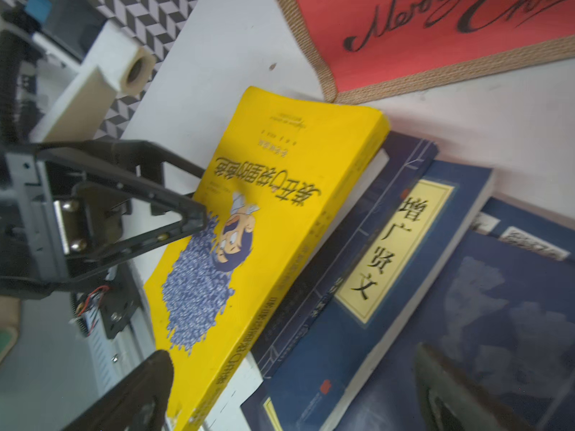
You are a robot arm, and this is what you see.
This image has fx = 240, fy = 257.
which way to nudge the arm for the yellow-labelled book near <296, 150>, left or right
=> right
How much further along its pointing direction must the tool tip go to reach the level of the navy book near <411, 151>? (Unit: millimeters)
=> 96 mm
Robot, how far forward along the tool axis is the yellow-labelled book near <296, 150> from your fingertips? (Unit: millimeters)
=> 107 mm
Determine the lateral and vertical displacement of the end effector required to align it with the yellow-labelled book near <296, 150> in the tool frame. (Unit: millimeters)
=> right by 14 mm; up by 56 mm
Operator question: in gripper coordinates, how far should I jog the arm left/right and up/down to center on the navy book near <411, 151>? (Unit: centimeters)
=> right by 8.7 cm; up by 5.7 cm
